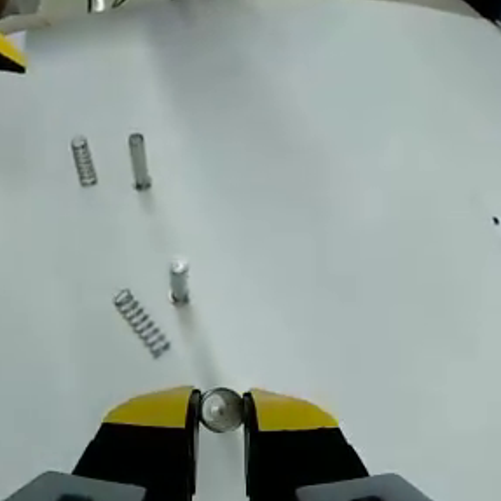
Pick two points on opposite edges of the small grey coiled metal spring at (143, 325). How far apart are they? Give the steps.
Actual span ≈ 5.4 cm
Edges: (119, 294), (164, 352)
Span in pixels = sqrt((164 - 119)^2 + (352 - 294)^2) = 73 px
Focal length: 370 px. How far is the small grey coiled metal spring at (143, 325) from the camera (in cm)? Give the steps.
Distance = focal length * actual span / span in pixels = 370 * 5.4 / 73 = 27.4 cm
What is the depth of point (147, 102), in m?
0.37
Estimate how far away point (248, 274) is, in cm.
28.4
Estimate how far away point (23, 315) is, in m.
0.25
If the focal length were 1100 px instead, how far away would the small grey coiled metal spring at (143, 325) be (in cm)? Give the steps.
Distance = focal length * actual span / span in pixels = 1100 * 5.4 / 73 = 81.4 cm
